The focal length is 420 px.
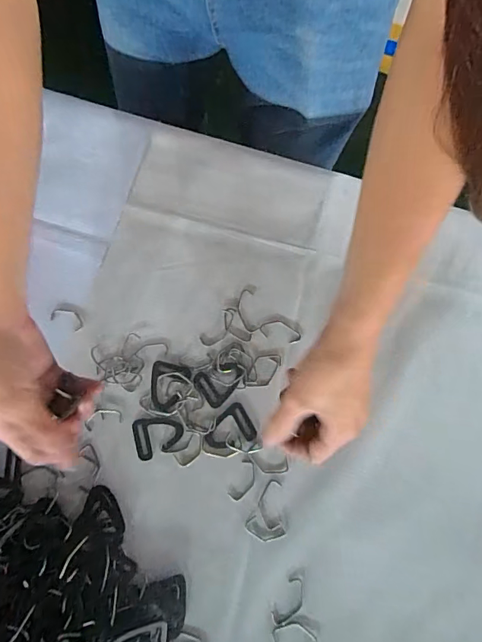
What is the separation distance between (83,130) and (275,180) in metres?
0.205

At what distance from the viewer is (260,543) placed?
1.156 ft

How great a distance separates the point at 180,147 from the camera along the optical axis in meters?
0.436

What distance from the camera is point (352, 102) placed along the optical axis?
47.0cm

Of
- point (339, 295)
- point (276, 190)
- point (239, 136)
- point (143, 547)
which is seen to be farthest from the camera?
point (239, 136)

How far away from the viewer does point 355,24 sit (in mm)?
395

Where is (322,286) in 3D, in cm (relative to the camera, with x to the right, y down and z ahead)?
(8.0, -3.4, 40.6)

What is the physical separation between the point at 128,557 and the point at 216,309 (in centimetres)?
22.6

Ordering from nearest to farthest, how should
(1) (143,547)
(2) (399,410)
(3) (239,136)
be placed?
(1) (143,547), (2) (399,410), (3) (239,136)

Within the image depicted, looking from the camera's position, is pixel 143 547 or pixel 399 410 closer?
pixel 143 547

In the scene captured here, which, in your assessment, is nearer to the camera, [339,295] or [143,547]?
[339,295]

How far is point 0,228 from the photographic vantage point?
0.269 meters

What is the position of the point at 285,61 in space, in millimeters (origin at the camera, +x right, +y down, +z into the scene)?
(47, -270, 433)

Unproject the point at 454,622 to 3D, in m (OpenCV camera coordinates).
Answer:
(0.179, 0.252, 0.348)

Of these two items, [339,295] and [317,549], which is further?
[317,549]

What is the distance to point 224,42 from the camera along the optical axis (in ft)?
1.495

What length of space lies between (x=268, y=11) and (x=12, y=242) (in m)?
0.321

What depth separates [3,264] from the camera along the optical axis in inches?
10.73

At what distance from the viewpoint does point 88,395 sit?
0.322 meters

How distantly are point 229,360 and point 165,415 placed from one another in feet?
0.249

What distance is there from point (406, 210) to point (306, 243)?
163 millimetres

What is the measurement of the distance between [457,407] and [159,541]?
0.293 metres

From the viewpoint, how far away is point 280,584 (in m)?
0.345
